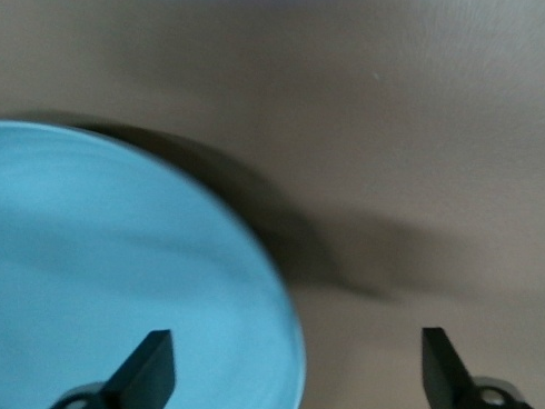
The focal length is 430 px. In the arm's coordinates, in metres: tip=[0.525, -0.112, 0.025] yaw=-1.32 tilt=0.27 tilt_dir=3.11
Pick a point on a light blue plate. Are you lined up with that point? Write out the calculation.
Light blue plate: pixel (98, 248)
Going straight down, the gripper lands at: (308, 281)
Error right in the image ≈ -0.094 m
Error up in the image ≈ 0.018 m
Image right, in the arm's axes = (cos(yaw), sin(yaw)) = (cos(-1.32), sin(-1.32)) = (0.248, -0.969)
Image up, in the arm's axes = (-sin(yaw), cos(yaw)) = (0.969, 0.248)
Move = error right · image right + error up · image up = -0.094 · (0.248, -0.969) + 0.018 · (0.969, 0.248) = (-0.006, 0.096) m
Target = tip + move = (0.525, -0.112) + (-0.006, 0.096) = (0.519, -0.016) m
Distance to move = √((-0.006)² + 0.096²) = 0.096 m
Lined up (within 0.02 m)? 0.096 ≥ 0.02, so no
